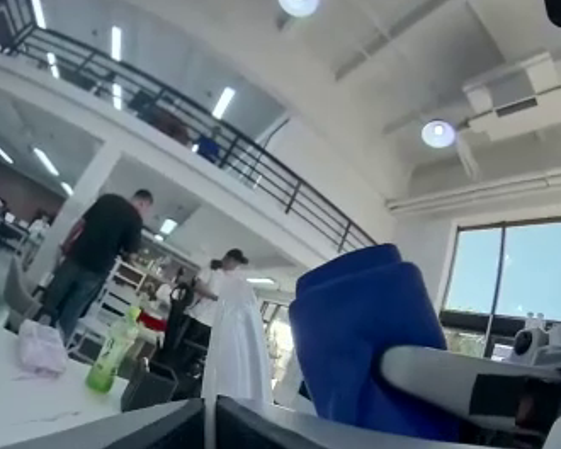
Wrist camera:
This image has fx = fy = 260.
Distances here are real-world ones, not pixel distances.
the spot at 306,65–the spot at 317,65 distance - 0.25 metres.
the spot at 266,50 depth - 4.62 metres.
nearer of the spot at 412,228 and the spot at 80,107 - The spot at 80,107.
